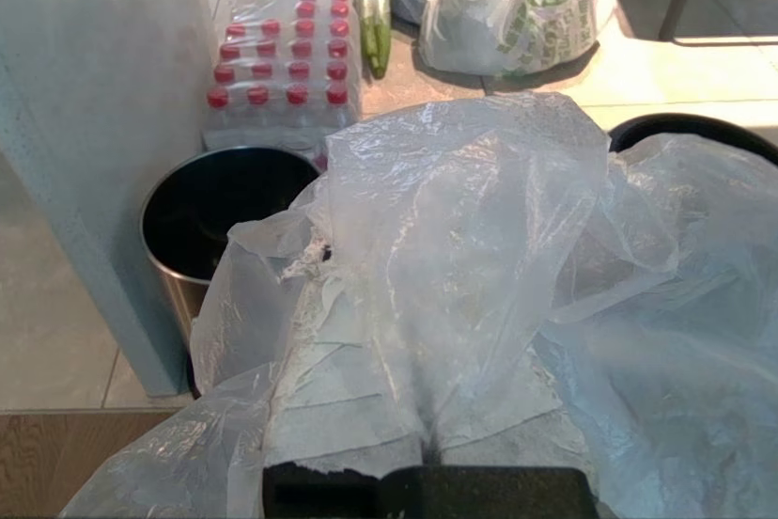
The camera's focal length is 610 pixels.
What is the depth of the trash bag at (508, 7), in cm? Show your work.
Physical size ≈ 38.1 cm
Edges: (425, 9), (613, 5)
Size in the image = √((613 − 425)² + (9 − 5)²) = 188 px
Distance = focal length × physical size ÷ size in the image = 610 × 38.1 ÷ 188 = 123.6 cm
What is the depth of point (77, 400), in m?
0.817
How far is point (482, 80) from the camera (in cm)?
129.2
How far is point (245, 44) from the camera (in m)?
1.033
